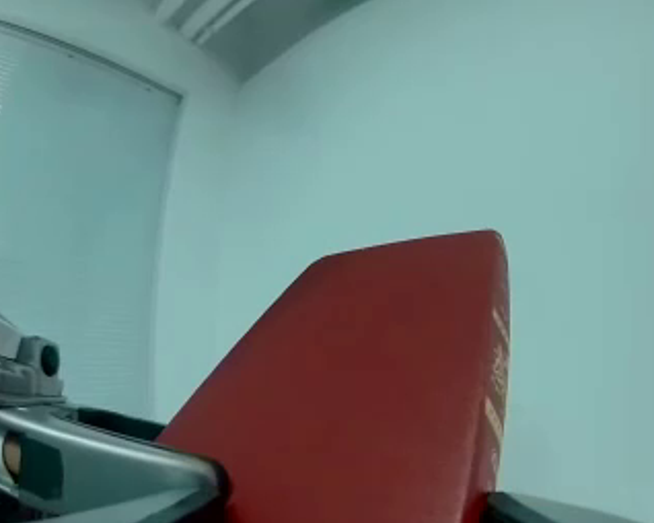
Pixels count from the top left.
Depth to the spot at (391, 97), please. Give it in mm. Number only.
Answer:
958
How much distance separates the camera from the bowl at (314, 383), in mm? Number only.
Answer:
not in view
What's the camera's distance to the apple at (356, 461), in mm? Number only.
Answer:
not visible
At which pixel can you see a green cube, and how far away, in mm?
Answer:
not visible
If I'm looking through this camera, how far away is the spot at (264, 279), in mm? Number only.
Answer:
1138
